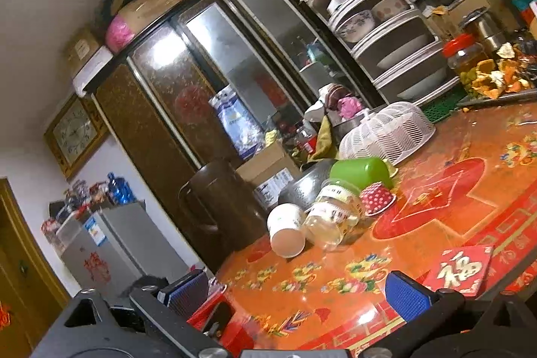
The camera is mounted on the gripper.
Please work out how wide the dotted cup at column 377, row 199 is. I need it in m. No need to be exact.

About 0.04 m across.

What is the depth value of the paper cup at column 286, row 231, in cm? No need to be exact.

I'd estimate 43 cm.

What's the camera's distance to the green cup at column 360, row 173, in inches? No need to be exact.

Maybe 17 in.

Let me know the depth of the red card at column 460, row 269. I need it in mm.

Depth: 183 mm.

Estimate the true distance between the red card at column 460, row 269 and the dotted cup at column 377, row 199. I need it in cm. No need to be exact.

About 20 cm, straight-line.

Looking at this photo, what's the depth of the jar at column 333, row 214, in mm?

Its depth is about 350 mm.

